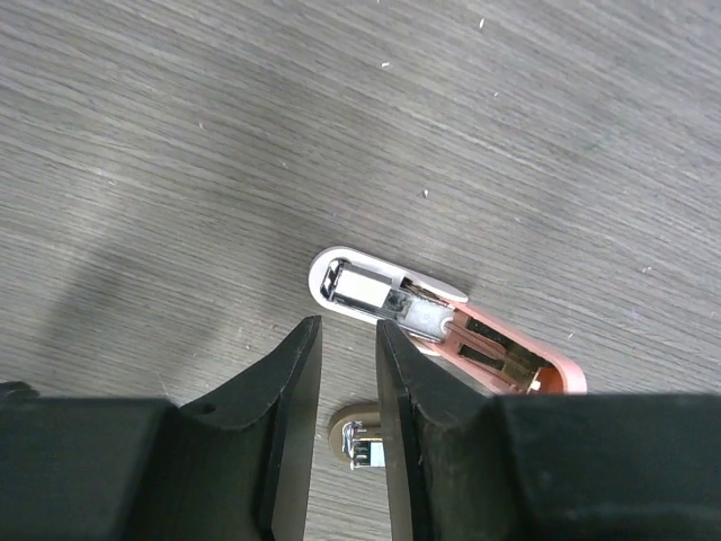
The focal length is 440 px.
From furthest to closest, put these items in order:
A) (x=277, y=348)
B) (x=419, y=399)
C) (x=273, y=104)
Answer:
(x=273, y=104), (x=277, y=348), (x=419, y=399)

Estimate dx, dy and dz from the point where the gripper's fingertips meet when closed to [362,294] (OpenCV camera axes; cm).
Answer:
(0.5, -1.0, 3.5)

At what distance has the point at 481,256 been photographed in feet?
0.661

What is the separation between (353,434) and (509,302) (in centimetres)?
9.5

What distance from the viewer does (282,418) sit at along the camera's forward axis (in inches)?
2.96

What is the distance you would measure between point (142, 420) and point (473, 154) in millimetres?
181

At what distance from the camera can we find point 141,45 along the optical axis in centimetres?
16.6

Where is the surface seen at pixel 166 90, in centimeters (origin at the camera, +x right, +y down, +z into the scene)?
(-7.3, -7.2, 17.1)

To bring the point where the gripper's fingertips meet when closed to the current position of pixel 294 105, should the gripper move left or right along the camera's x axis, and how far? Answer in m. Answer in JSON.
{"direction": "left", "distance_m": 0.022}

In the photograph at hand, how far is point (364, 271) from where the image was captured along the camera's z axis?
18.9cm

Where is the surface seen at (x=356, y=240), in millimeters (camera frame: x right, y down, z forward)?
(1, -15, 193)

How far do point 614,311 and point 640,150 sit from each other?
0.076 meters

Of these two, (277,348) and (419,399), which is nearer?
(419,399)

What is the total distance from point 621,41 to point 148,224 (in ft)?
0.699

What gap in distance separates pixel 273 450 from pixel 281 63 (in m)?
0.153

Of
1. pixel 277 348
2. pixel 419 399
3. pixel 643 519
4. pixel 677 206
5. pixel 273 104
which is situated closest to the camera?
pixel 643 519

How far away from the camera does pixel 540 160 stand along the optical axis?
7.63 inches

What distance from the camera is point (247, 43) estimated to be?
0.557ft

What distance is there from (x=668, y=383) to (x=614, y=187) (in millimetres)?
111

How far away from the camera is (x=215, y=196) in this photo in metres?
0.182

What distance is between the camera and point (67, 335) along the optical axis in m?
0.189

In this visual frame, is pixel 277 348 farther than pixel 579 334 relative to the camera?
No

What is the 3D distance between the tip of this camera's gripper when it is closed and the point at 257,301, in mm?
61

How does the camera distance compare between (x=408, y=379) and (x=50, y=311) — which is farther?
(x=50, y=311)

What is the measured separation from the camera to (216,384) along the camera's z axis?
0.202 metres

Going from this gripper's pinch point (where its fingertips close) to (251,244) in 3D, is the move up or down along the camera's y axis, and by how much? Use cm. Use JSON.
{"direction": "up", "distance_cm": 3.1}

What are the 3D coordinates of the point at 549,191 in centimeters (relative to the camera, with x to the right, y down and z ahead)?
(8.7, -3.8, 19.8)
